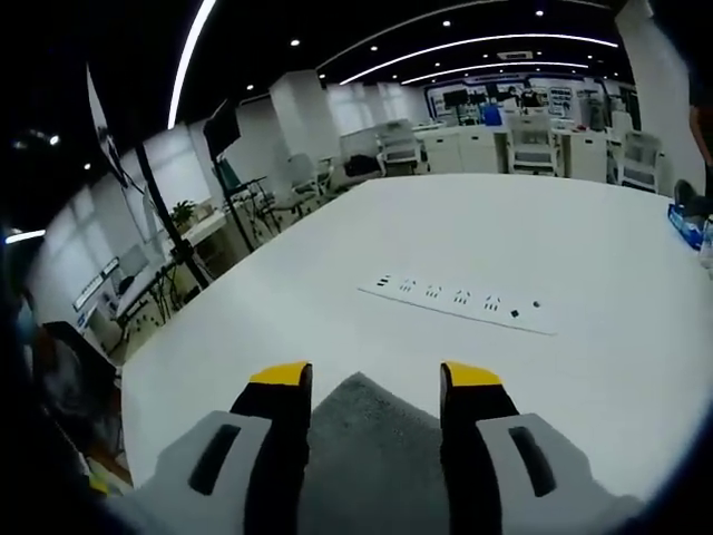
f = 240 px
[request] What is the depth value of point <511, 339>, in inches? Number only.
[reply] 8.6
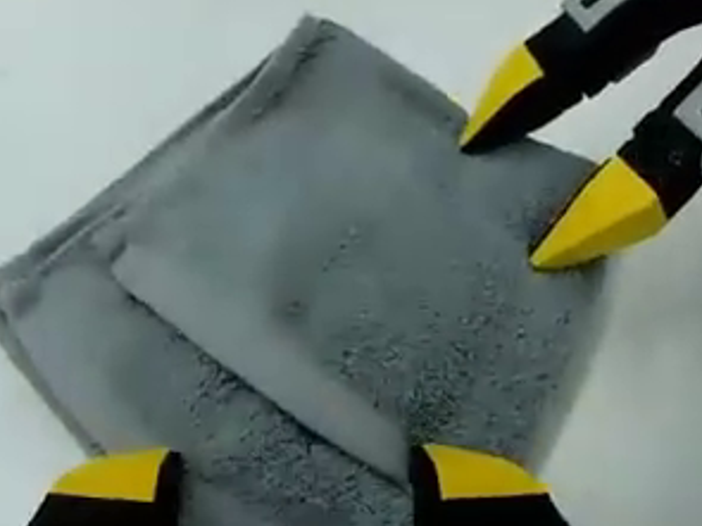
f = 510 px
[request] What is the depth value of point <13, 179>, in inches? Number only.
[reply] 9.1
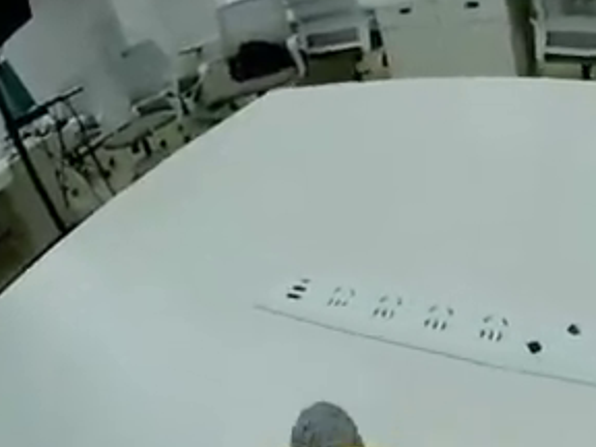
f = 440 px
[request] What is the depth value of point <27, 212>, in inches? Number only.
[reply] 99.3
